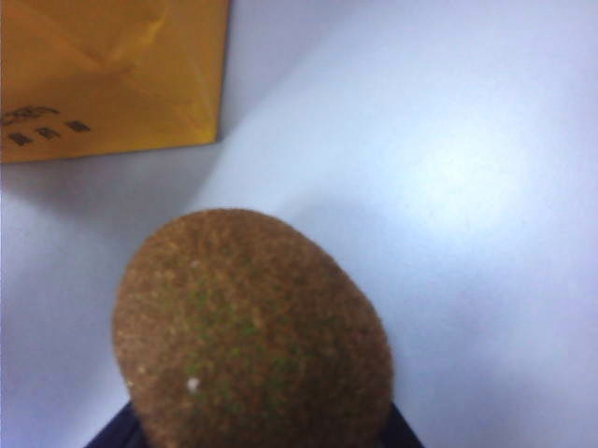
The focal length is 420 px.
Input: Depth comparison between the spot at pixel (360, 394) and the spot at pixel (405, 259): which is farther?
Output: The spot at pixel (405, 259)
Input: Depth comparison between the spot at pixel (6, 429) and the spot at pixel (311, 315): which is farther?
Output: The spot at pixel (6, 429)
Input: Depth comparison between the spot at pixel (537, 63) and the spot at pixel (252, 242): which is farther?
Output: The spot at pixel (537, 63)
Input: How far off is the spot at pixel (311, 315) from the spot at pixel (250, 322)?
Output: About 1.1 centimetres
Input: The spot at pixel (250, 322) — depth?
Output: About 7.6 centimetres
